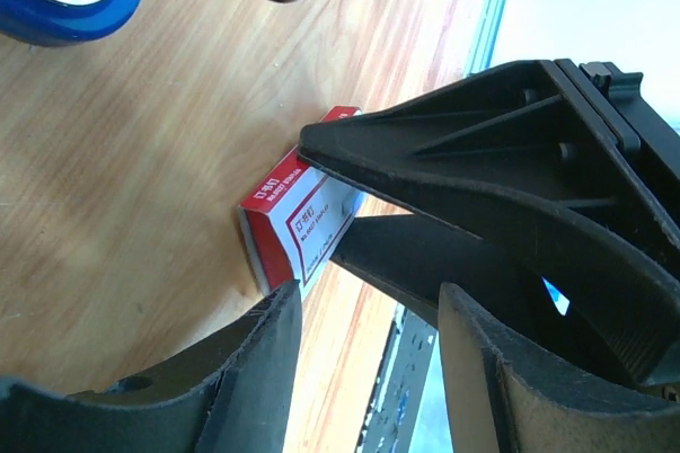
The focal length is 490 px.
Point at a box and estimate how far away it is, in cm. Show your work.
Location: (299, 209)
Edge pixels: (256, 275), (324, 173)
Span in pixels = sqrt((324 - 256)^2 + (275 - 173)^2) = 123 px
True span: about 3.9 cm
Distance = focal length * true span / span in pixels = 490 * 3.9 / 123 = 15.5 cm
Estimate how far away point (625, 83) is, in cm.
14.3
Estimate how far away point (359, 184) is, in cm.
14.6
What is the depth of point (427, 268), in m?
0.172
